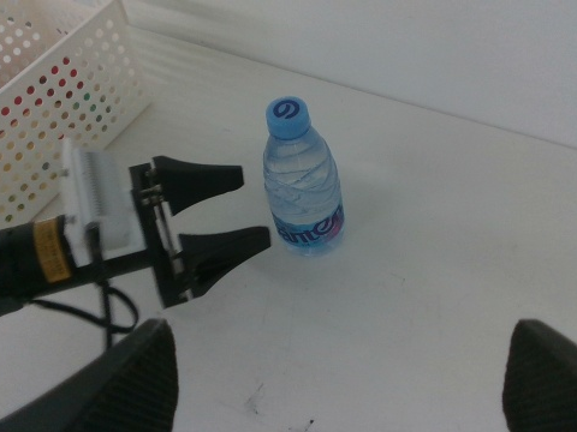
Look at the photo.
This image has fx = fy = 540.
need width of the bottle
In reality, the bottle is 0.061 metres wide.
